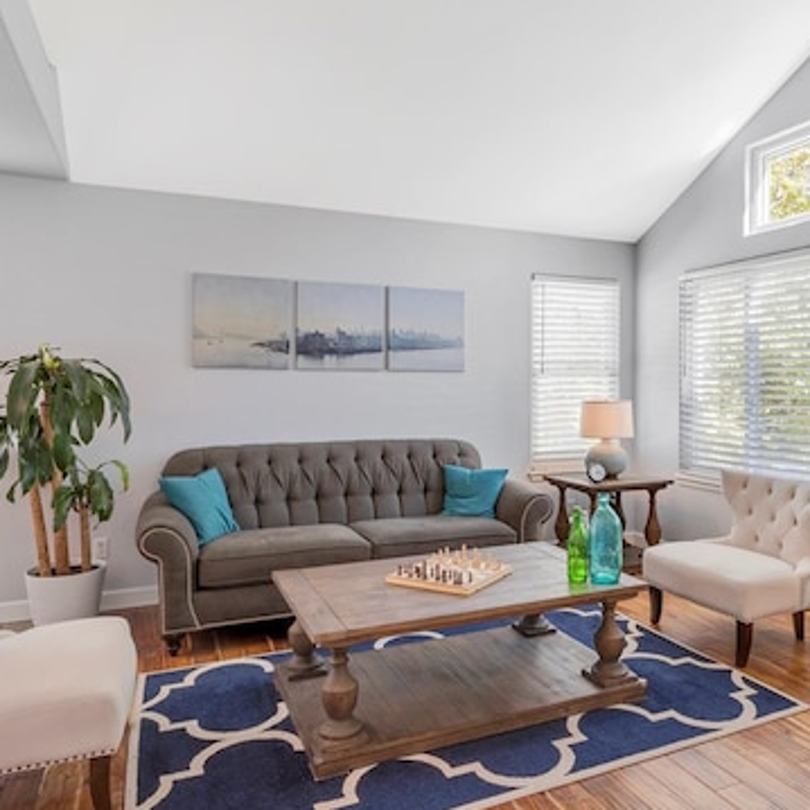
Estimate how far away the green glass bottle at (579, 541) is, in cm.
284.4
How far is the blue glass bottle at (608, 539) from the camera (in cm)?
286.7
